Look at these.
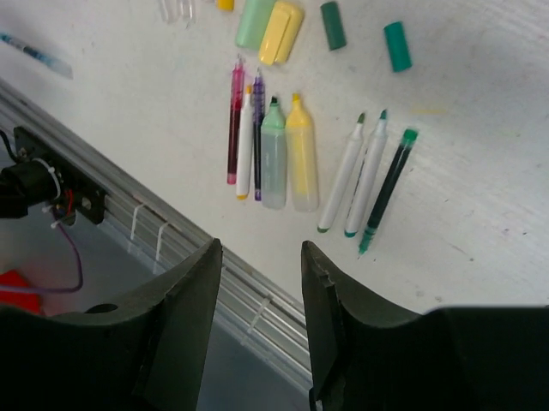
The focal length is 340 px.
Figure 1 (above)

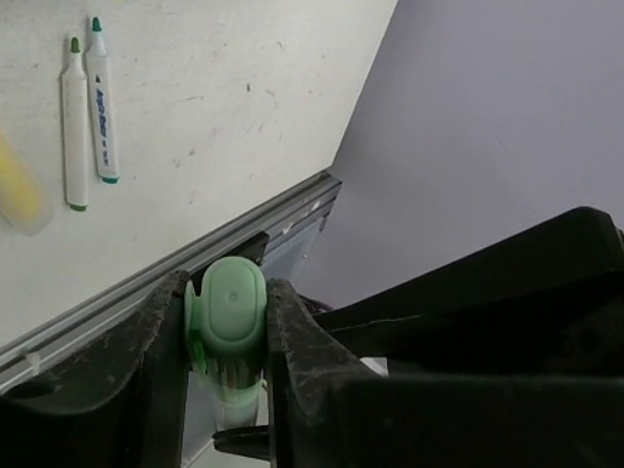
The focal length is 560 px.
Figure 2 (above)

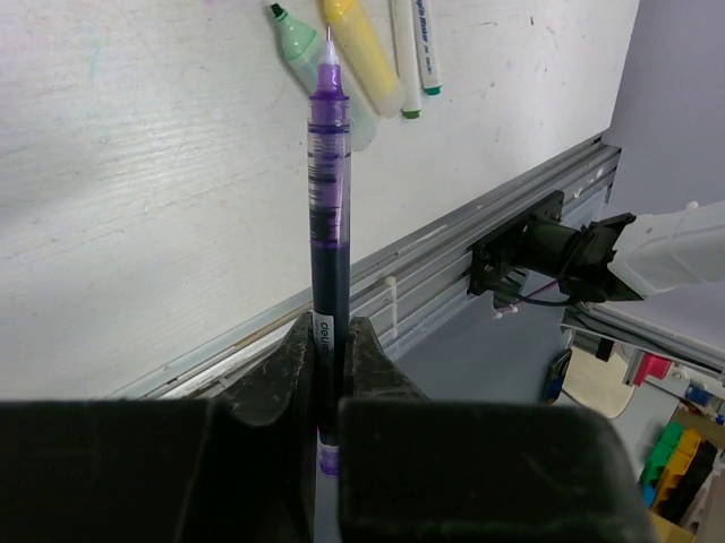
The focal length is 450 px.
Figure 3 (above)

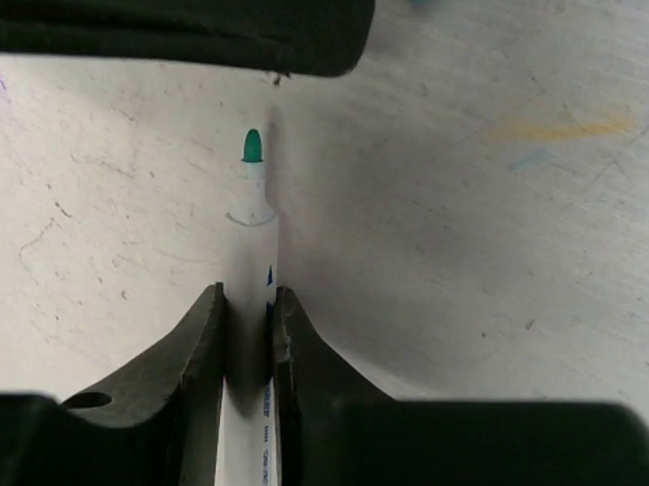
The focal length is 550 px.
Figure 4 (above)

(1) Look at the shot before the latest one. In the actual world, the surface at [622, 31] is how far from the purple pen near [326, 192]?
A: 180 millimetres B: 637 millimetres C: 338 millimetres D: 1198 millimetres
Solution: B
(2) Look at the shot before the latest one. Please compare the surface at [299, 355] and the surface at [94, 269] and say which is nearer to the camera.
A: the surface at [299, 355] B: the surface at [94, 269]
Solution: A
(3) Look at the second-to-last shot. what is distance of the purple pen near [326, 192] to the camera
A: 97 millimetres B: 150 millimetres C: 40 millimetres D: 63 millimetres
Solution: A
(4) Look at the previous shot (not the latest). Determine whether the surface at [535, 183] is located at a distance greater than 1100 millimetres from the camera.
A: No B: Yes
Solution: A
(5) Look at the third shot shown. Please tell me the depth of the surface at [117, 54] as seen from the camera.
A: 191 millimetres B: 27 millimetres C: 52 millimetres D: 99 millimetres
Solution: A
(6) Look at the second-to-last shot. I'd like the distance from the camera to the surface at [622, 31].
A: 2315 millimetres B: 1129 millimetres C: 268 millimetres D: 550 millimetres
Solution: D
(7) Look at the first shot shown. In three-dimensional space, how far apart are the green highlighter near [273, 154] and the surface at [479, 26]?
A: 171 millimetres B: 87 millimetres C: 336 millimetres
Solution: A
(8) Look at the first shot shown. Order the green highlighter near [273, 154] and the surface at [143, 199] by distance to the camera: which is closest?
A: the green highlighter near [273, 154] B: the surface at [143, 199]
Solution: A
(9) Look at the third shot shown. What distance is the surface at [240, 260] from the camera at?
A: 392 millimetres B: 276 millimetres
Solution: B
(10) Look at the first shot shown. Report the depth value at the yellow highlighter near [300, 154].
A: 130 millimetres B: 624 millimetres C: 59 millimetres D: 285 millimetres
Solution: D
